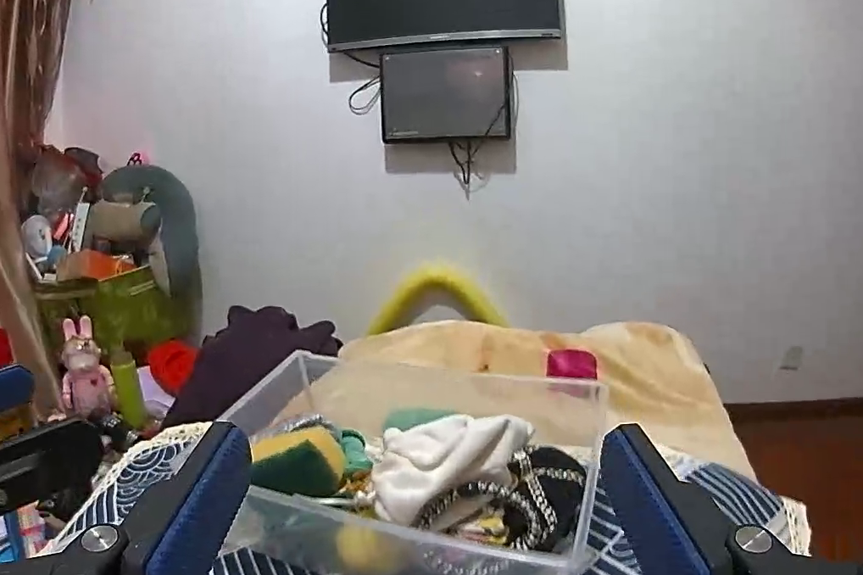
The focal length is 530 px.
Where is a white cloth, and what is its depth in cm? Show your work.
Position in the image: (444, 453)
Edges: (372, 483), (520, 450)
Apparent span = √((520 − 372)² + (483 − 450)²) = 152 px
Physical span ≈ 8.6 cm
Distance from the camera = focal length × physical span / apparent span = 530 × 8.6 / 152 = 30.0 cm
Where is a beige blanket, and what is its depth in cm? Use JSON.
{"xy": [660, 387], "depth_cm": 78.3}
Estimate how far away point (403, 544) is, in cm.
24.4
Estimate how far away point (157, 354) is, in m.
1.20
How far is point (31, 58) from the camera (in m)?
1.50
